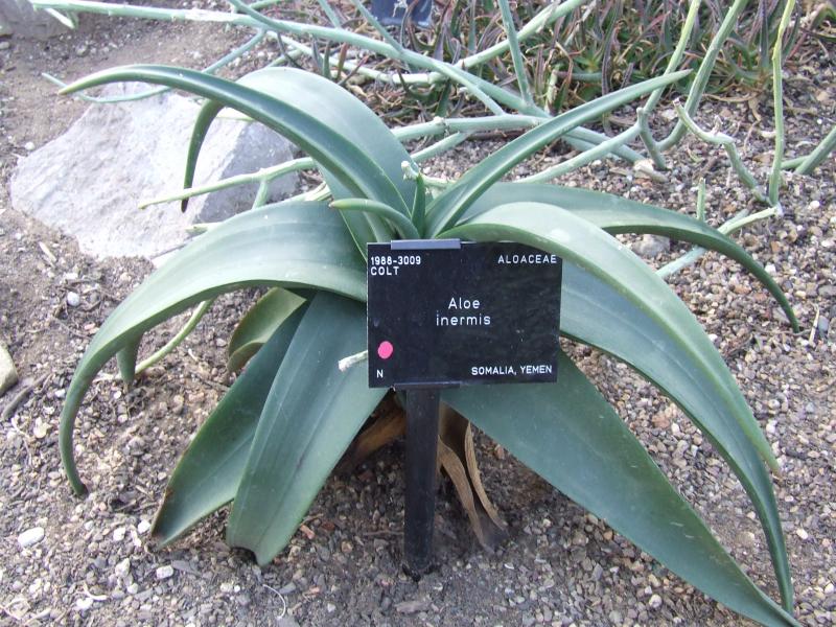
Can I get the width of the metal label stake at <455, 343>? -> Close to 10.4 centimeters.
